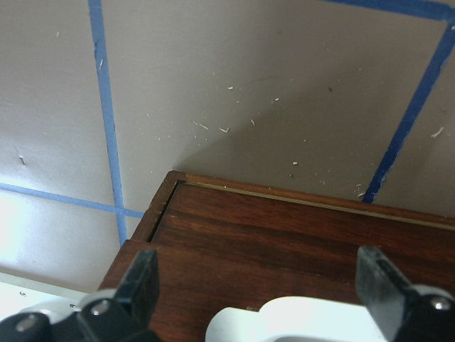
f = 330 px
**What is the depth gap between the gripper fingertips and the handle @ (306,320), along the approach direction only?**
1.5 cm

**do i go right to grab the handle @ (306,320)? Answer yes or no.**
yes

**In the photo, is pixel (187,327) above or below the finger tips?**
below

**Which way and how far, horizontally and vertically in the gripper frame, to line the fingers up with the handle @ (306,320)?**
2.9 cm to the right, then 4.9 cm down

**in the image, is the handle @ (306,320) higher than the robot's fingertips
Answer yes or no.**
no

